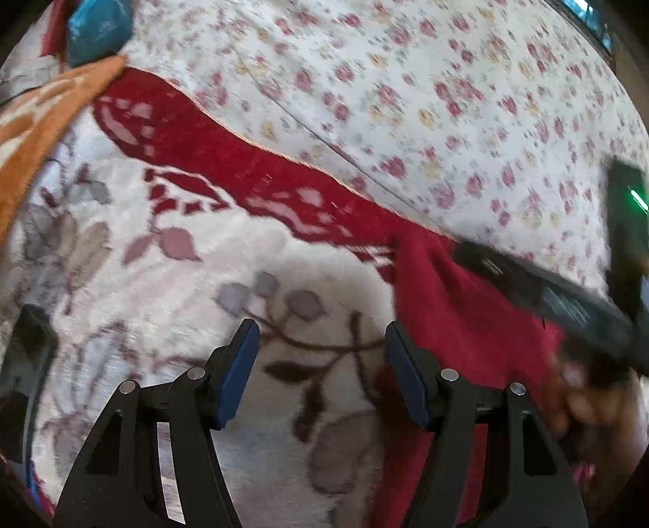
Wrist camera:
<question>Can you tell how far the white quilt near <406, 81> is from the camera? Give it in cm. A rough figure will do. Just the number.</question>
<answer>24</answer>
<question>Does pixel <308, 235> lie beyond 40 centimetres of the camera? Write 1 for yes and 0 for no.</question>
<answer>0</answer>
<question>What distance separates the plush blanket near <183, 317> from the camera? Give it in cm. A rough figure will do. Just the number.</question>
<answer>13</answer>
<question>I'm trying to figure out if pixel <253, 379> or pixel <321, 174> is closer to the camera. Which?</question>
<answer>pixel <253, 379></answer>
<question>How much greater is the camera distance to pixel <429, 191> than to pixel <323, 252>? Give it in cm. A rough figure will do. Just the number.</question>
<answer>8</answer>
